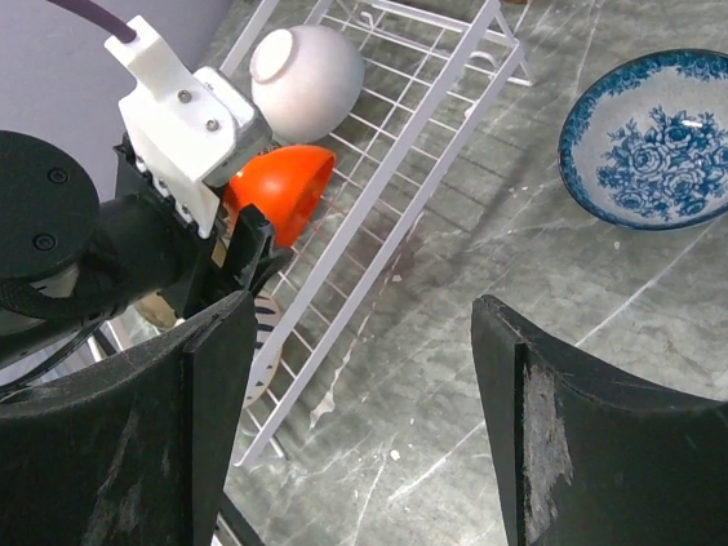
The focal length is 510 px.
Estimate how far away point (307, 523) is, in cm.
41.4
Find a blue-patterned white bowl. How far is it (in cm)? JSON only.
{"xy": [673, 137], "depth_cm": 33.9}
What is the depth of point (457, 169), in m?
0.443
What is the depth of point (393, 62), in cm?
53.1
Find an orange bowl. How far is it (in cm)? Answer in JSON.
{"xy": [285, 180], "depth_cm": 37.2}
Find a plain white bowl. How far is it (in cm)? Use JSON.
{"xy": [305, 69], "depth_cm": 44.6}
